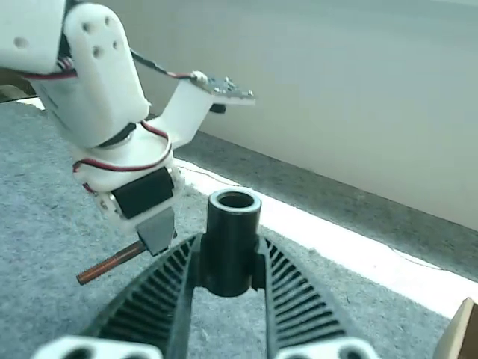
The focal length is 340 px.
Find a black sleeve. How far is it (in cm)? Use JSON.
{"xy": [232, 239], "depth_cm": 11.3}
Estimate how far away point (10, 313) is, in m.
0.245
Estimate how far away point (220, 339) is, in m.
0.247
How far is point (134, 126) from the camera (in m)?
0.181
